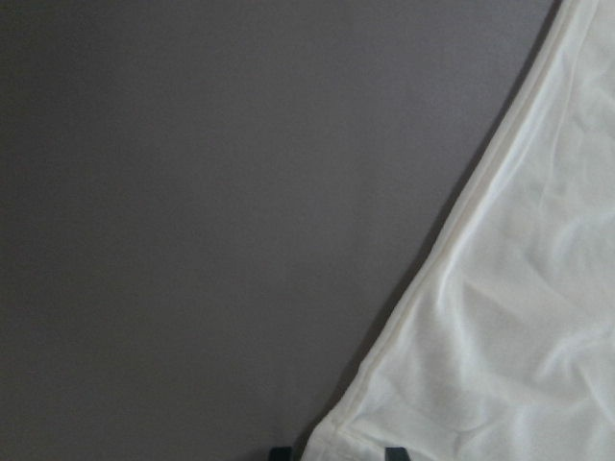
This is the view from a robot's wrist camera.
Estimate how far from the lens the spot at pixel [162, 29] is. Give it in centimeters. 14 cm
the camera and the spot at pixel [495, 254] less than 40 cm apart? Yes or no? Yes
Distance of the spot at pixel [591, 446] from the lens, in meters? 0.18 m
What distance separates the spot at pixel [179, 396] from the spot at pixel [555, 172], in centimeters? 16 cm
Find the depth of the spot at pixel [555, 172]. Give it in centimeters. 17 cm
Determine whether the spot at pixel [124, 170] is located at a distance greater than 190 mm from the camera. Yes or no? No
